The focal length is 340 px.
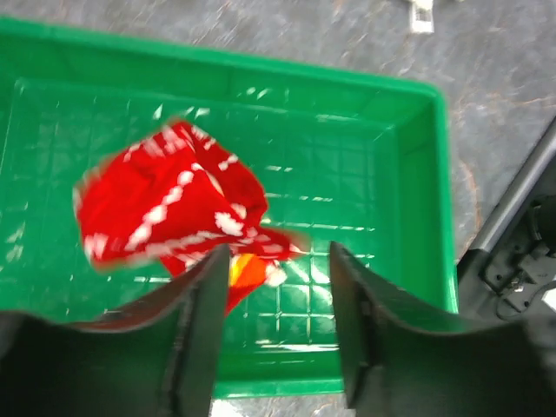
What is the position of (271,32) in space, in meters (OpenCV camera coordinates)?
(-0.012, -0.176, 0.337)

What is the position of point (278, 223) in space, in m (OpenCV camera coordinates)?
(-0.004, 0.013, 0.304)

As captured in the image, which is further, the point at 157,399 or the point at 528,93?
the point at 528,93

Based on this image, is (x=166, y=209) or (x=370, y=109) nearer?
(x=166, y=209)

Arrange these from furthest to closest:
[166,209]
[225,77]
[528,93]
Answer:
[528,93]
[225,77]
[166,209]

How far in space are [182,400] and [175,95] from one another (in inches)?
10.66

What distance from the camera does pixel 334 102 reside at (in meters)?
0.304

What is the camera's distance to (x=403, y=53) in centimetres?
36.8

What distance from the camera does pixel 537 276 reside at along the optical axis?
345mm

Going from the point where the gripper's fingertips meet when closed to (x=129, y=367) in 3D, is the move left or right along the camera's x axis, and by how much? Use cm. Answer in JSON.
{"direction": "left", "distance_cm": 2.3}

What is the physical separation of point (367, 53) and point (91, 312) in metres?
0.355

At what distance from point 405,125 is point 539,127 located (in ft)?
0.635

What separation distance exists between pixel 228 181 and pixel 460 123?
270 mm

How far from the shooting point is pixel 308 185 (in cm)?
31.6

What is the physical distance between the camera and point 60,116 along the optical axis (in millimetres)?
278

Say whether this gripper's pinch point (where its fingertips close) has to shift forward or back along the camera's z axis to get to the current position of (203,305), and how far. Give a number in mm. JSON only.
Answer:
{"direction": "back", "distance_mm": 49}

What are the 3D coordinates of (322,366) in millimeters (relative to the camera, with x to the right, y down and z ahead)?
(30, 119, 257)

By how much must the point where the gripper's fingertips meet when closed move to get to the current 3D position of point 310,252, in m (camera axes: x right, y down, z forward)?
(0.026, 0.020, 0.157)

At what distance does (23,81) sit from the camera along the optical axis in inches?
10.75

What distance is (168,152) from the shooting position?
236 mm

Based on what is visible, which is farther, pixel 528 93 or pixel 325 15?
pixel 528 93

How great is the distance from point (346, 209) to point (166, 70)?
0.194 m

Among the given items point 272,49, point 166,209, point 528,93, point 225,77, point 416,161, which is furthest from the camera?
point 528,93

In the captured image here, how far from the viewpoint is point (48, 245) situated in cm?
26.1

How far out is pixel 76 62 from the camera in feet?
0.837

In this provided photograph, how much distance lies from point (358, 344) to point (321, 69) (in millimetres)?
233

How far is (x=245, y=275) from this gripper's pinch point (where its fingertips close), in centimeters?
13.8
